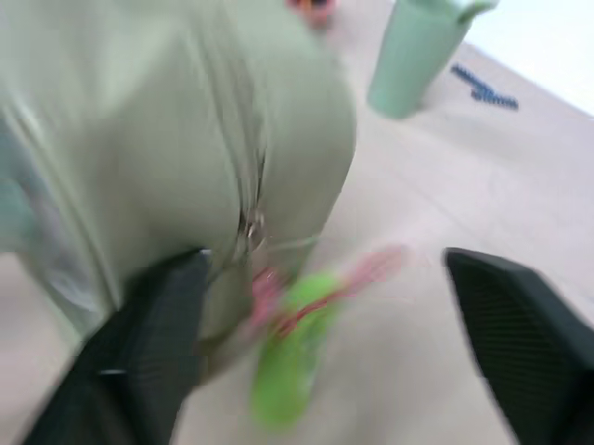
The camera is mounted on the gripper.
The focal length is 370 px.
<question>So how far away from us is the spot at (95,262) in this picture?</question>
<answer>3 in</answer>
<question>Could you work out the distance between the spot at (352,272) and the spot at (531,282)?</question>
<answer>7 in</answer>
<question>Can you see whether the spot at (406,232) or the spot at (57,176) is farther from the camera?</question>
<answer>the spot at (406,232)</answer>
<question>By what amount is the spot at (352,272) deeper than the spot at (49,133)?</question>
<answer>7 in</answer>
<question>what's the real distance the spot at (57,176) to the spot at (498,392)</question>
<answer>4 in</answer>
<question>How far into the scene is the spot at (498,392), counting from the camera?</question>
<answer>3 in</answer>
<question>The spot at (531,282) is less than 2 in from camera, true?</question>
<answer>no</answer>
